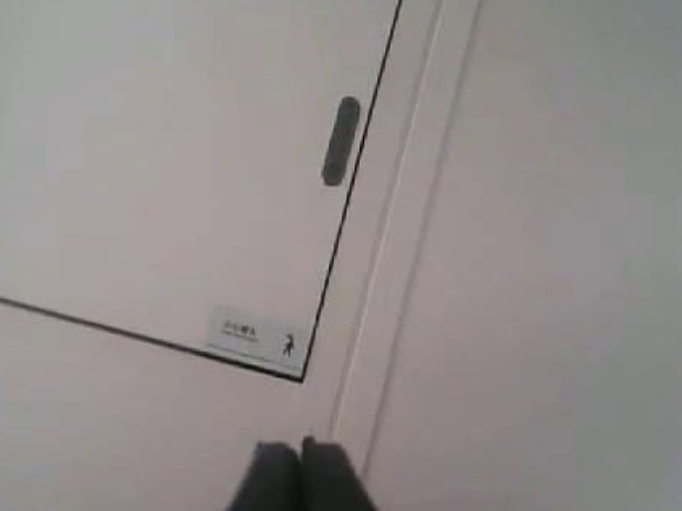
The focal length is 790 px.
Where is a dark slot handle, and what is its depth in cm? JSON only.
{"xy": [339, 141], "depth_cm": 109.2}
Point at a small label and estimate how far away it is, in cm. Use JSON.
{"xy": [255, 336], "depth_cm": 104.8}
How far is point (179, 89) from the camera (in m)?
1.071
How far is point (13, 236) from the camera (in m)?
1.023
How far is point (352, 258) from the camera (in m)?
1.078
